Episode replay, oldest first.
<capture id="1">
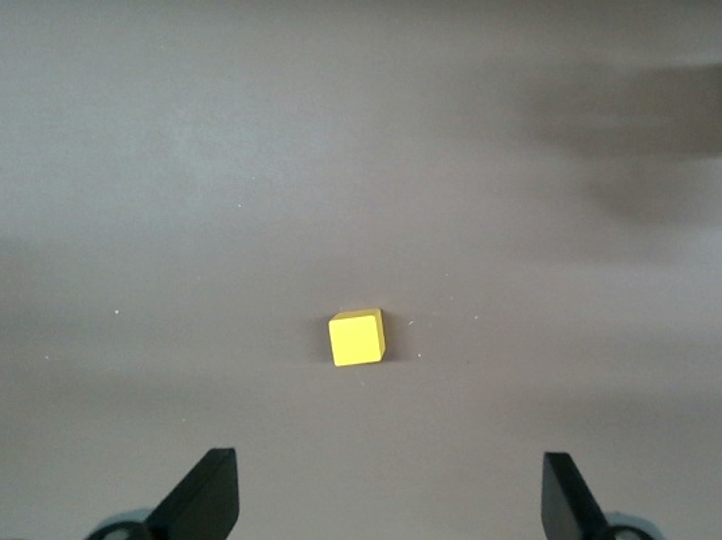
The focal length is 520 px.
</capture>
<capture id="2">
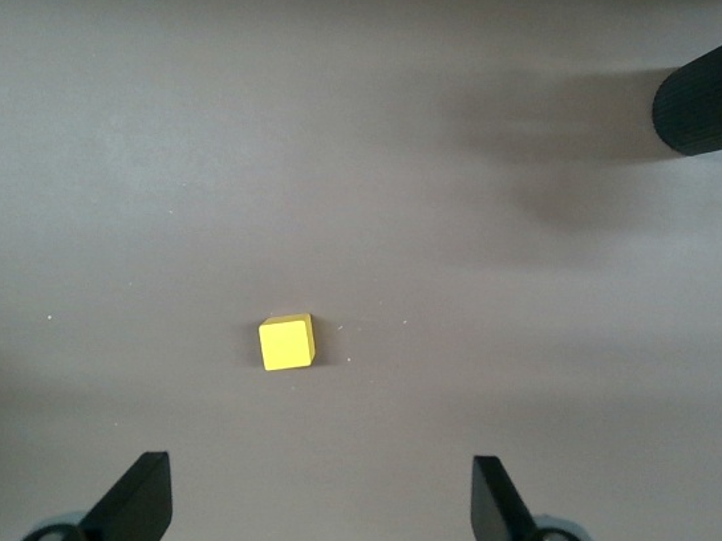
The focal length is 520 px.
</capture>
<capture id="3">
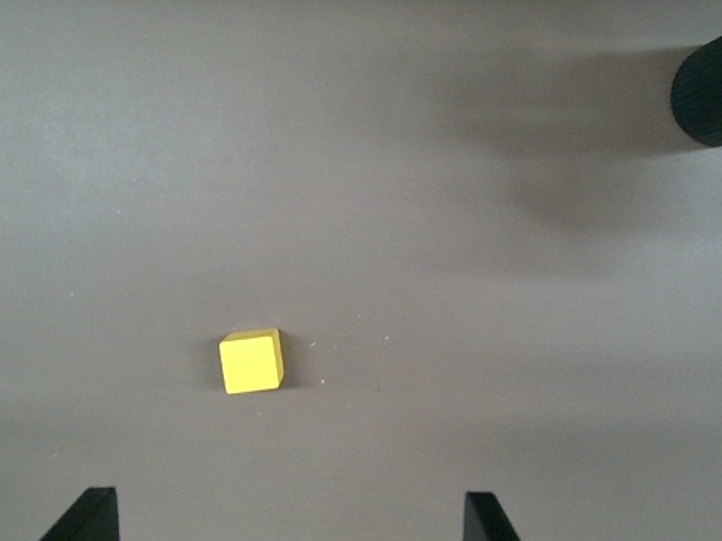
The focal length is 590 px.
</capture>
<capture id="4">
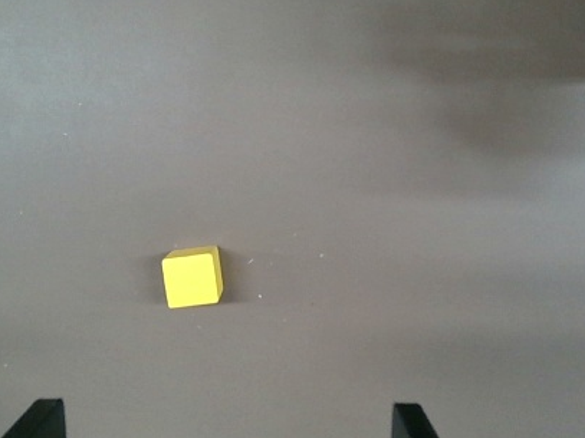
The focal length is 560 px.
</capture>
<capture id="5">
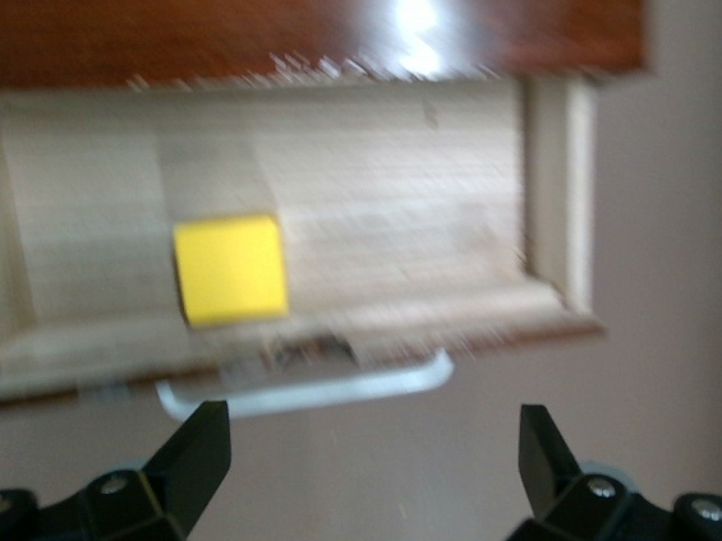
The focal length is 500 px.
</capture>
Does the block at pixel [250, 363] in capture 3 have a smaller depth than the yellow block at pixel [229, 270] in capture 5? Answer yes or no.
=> no
